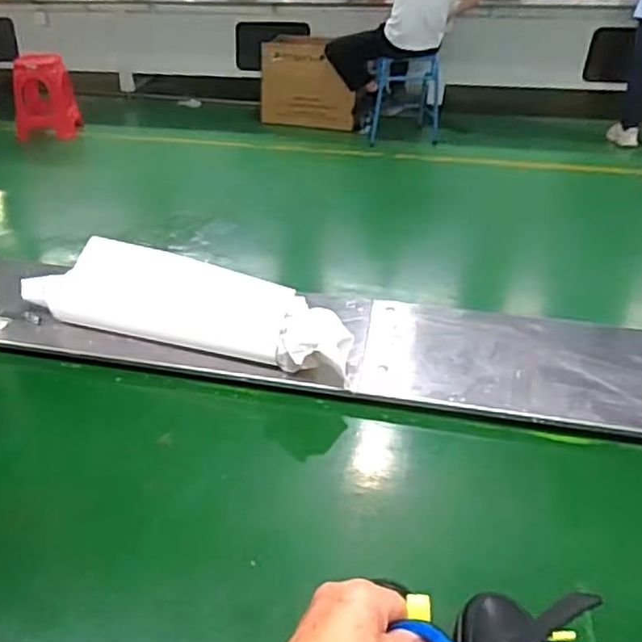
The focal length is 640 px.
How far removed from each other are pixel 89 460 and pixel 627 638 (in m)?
0.610

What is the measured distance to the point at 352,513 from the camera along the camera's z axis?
28.73 inches

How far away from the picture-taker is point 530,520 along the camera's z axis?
0.756 meters

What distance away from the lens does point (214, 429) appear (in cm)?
84.0

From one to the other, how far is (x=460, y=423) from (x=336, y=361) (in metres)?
0.181

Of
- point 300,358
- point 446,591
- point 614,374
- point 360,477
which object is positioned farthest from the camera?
point 614,374

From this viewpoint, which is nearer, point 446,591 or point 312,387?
point 446,591

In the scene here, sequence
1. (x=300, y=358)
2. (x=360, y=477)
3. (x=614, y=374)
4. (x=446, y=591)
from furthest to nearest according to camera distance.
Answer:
1. (x=614, y=374)
2. (x=300, y=358)
3. (x=360, y=477)
4. (x=446, y=591)

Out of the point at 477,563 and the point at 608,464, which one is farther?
the point at 608,464

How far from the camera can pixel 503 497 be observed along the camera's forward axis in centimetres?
77.3

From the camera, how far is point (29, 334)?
3.174 feet

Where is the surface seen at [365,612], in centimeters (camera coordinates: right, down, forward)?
(2.8, 20.4, 45.0)

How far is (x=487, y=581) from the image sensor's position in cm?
69.9

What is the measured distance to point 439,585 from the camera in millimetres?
682

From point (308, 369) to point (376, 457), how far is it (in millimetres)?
168

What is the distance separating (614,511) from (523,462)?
10.6 centimetres

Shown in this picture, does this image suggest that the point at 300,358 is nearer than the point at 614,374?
Yes

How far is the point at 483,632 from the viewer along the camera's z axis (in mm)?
627

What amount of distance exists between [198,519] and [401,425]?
0.293 metres

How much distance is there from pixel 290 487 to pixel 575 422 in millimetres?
385

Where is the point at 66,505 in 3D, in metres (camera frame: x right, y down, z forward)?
(-0.302, 0.220, 0.719)

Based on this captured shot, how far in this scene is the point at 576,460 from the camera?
0.830 metres

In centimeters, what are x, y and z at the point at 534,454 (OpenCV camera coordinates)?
(25.4, 16.7, 82.9)
